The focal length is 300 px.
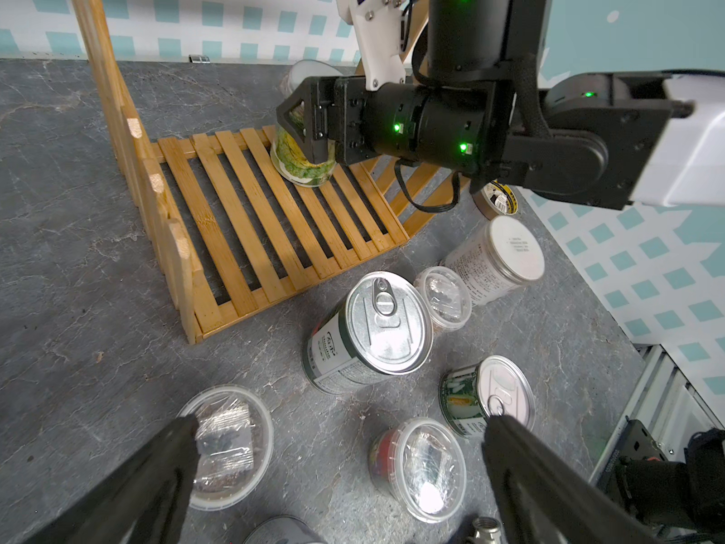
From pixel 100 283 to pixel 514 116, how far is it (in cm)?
34.8

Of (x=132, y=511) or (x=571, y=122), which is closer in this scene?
(x=132, y=511)

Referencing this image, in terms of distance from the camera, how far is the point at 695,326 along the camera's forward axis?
57.9 centimetres

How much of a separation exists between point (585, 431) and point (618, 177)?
39.4cm

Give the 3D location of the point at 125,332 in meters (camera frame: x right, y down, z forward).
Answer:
(-0.205, 0.049, 0.247)

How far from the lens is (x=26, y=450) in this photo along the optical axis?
0.196 metres

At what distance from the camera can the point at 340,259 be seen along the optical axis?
1.168 feet

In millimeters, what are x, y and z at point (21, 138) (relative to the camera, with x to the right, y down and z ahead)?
(-335, -122, 267)

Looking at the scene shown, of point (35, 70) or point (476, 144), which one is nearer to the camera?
point (476, 144)

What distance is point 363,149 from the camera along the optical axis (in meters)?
0.275

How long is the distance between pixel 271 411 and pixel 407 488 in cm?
12.8

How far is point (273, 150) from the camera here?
1.183ft

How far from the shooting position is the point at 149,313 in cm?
26.1

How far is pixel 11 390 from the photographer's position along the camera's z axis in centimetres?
20.2

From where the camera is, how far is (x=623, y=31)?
20.63 inches

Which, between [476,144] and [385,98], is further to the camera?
[385,98]

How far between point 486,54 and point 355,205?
245mm

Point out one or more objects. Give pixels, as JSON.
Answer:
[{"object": "white-lidded jar", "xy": [301, 162]}]
